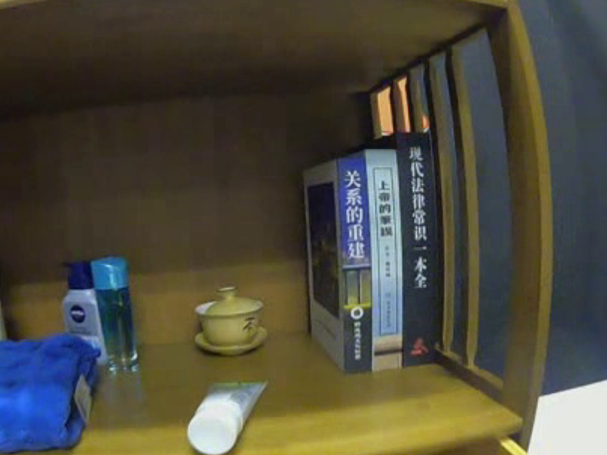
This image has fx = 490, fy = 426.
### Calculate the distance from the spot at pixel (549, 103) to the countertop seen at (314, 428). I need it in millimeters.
about 1139 millimeters

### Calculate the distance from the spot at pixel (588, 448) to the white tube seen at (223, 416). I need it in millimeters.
about 497 millimeters

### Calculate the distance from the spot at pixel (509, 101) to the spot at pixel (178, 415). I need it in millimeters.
about 423 millimeters

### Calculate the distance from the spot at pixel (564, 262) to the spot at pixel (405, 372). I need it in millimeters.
about 817 millimeters

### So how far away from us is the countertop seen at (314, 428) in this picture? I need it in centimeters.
about 37.2 centimeters

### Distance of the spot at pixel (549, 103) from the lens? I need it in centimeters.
about 113.2 centimeters

